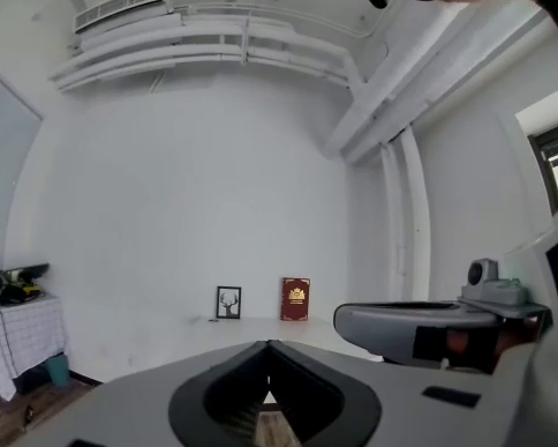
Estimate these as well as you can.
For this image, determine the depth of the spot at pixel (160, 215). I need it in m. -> It's roughly 0.986 m from the lens.
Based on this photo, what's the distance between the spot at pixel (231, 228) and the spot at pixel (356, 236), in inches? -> Looks like 35.9 in.
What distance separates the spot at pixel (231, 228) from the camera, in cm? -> 107.4 cm.
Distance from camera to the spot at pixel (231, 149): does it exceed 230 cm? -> No
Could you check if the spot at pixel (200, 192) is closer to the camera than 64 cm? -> No
